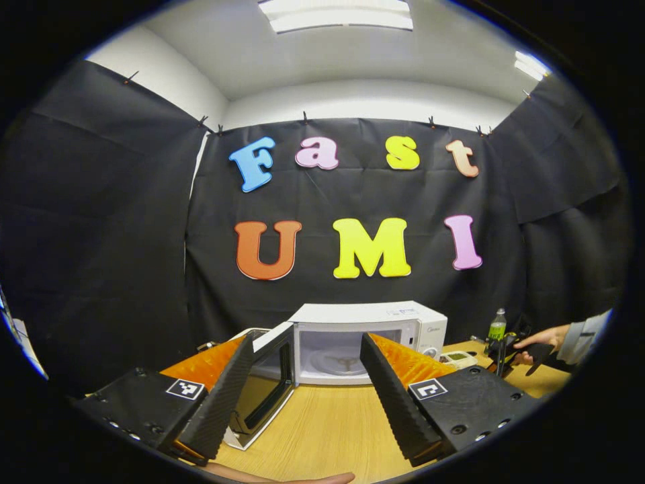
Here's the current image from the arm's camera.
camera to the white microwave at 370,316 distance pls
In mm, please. Depth: 499 mm.
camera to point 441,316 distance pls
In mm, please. Depth: 432 mm.
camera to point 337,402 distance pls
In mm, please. Depth: 375 mm.
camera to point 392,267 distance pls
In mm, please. Depth: 868 mm.
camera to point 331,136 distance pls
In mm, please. Depth: 1015 mm.
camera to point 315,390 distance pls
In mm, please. Depth: 441 mm.
